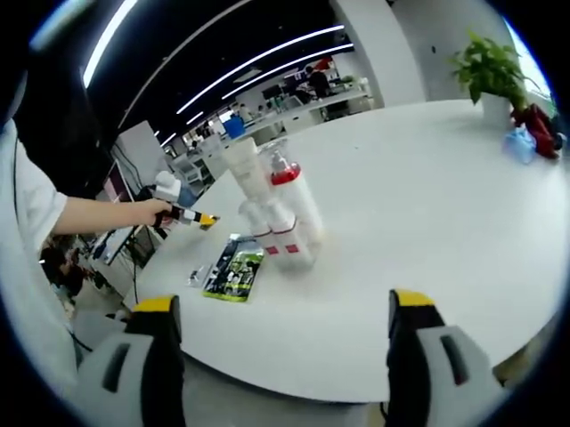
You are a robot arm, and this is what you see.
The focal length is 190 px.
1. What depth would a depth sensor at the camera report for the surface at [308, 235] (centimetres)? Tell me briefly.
Close to 28.1 centimetres.
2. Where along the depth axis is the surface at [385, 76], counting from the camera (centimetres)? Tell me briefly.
Somewhere near 168.5 centimetres.
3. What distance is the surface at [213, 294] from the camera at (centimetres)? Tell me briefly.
About 29.1 centimetres from the camera.
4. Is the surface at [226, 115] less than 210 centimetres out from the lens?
no
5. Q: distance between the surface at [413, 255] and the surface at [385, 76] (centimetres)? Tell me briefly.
Somewhere around 264.3 centimetres.
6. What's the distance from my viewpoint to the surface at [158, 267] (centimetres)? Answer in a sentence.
The depth is 47.1 centimetres.
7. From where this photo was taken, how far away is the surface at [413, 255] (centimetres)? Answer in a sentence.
That's 19.4 centimetres.
